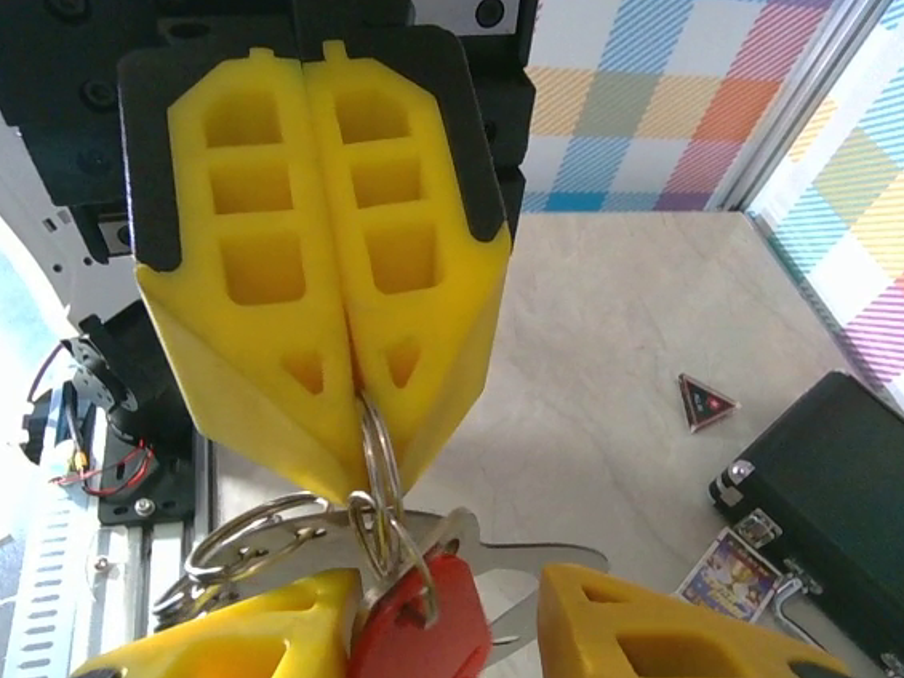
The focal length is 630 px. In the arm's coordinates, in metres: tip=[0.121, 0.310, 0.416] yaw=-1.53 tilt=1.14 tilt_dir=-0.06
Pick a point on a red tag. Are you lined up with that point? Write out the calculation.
Red tag: pixel (424, 643)
Where the gripper would land, going straight down: (450, 602)
Offset right in the image ≈ -0.003 m
Offset up in the image ≈ -0.006 m
Image right, in the arm's axes = (cos(yaw), sin(yaw)) = (cos(-1.53), sin(-1.53)) = (0.041, -0.999)
Image up, in the arm's axes = (-sin(yaw), cos(yaw)) = (0.999, 0.041)
Move = offset right × image right + offset up × image up = -0.003 × (0.041, -0.999) + (-0.006) × (0.999, 0.041) = (-0.006, 0.003) m
New position = tip + move = (0.121, 0.310) + (-0.006, 0.003) = (0.115, 0.313) m
Distance to move = √((-0.006)² + 0.003²) = 0.007 m
Lined up (within 0.02 m)? 0.007 < 0.02, so yes
